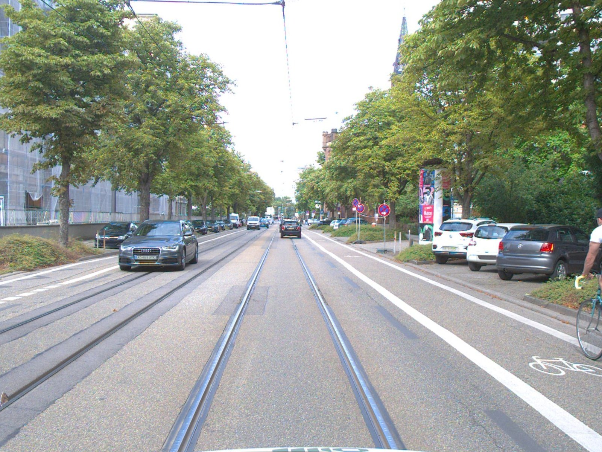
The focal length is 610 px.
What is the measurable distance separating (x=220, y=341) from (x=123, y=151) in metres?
26.6

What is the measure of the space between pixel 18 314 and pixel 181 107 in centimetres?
2604

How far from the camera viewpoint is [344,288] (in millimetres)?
13798

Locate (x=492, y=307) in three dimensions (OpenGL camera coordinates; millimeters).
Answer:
(3536, -1440, -11288)

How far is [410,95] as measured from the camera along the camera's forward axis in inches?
1116

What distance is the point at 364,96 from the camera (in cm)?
4501

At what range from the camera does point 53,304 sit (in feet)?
35.3

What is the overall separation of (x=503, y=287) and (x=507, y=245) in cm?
212

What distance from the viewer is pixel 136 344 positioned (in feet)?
23.9

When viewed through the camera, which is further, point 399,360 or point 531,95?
point 531,95

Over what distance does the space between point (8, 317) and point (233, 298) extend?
397 cm

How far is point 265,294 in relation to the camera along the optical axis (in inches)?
485

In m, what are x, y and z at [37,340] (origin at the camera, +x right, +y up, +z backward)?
(-3.29, -1.36, -7.52)

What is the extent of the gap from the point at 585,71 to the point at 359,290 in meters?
7.15

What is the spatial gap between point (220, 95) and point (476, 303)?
27.7m

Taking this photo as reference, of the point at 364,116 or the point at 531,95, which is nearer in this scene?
the point at 531,95

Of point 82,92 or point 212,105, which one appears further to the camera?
point 212,105

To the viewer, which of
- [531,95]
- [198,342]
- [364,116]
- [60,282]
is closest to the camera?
[198,342]

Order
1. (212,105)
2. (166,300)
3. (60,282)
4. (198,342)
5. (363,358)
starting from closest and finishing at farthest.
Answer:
(363,358)
(198,342)
(166,300)
(60,282)
(212,105)

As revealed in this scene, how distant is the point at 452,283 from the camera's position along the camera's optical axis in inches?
624

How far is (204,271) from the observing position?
17869 mm

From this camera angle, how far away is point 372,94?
150ft

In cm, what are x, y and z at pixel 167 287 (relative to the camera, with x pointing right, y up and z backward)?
(-295, -130, -1339)
